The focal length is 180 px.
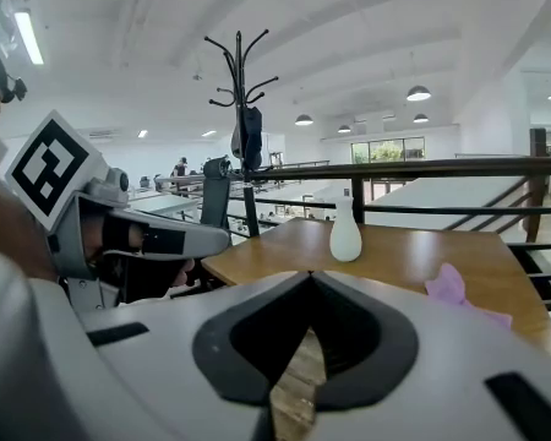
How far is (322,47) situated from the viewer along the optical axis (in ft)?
8.995

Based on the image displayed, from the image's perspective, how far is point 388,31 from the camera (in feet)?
6.267

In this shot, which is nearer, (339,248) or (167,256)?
(167,256)

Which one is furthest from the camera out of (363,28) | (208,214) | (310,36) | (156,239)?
(310,36)

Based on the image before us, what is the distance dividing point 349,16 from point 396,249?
3.891 m

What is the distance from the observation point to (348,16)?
5.955 ft

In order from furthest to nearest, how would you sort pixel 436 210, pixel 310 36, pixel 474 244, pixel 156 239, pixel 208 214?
pixel 310 36
pixel 208 214
pixel 436 210
pixel 474 244
pixel 156 239

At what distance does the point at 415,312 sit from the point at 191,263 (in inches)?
7.65

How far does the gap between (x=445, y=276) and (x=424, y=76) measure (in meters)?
5.705

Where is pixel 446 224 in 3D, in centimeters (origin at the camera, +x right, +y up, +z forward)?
(192.3, -14.1, 158.9)

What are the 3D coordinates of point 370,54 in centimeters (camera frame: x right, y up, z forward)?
(199.9, 362.8, 267.5)

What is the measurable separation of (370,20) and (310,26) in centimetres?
113.9

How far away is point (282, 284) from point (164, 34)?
4.396 meters

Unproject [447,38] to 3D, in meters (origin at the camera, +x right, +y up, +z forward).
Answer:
(3.261, 3.432, 1.478)

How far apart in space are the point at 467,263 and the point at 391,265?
23.4cm

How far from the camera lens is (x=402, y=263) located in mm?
483

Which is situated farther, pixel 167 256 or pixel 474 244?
pixel 474 244

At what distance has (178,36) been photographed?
2.238 meters

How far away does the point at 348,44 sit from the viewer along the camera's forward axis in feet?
8.362

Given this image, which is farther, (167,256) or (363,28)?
(363,28)

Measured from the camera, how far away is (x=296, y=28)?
2.267 meters

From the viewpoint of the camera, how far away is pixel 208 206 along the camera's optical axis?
152.3cm

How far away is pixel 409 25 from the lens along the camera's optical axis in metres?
1.586
